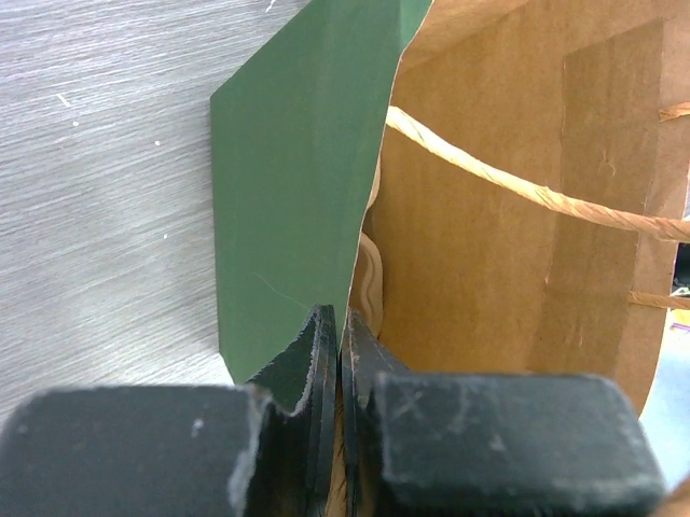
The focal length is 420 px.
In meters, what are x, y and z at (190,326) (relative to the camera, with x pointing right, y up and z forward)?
(-0.125, -0.053, 0.339)

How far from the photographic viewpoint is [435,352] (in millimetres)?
291

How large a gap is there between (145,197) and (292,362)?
284mm

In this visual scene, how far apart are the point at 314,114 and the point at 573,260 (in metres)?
0.137

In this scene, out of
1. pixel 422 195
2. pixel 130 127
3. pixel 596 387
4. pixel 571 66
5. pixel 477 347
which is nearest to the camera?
pixel 596 387

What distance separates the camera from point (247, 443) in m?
0.031

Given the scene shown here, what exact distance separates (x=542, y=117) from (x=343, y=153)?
125mm

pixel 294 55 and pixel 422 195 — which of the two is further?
pixel 422 195

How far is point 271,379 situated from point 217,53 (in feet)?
1.108

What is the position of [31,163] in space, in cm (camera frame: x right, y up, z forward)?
(-22.3, 6.9, 29.7)

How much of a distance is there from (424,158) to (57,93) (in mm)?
267

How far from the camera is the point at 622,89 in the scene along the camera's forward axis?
0.177 m

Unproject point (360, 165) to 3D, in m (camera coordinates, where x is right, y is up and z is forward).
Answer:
(0.004, 0.029, 0.128)

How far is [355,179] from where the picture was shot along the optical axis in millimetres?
131

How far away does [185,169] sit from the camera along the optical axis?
0.336m

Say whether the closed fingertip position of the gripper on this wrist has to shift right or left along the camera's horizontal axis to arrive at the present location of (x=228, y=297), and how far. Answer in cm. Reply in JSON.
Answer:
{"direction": "left", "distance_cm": 8.2}

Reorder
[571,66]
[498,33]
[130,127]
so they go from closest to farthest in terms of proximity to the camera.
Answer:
[571,66], [498,33], [130,127]

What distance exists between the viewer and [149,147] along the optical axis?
326mm

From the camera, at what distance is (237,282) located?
0.275m

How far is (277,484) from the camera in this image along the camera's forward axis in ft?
0.135

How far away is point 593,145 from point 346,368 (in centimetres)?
16.7

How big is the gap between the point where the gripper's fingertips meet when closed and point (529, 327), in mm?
123

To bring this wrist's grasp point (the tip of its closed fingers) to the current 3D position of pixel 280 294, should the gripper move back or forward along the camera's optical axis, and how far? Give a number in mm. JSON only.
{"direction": "forward", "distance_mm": 47}

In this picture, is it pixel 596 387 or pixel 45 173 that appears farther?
pixel 45 173

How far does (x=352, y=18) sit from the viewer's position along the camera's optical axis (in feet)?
0.443

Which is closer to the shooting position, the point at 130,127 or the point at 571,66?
the point at 571,66

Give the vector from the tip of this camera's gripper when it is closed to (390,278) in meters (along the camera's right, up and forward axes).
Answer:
(0.039, 0.004, 0.191)
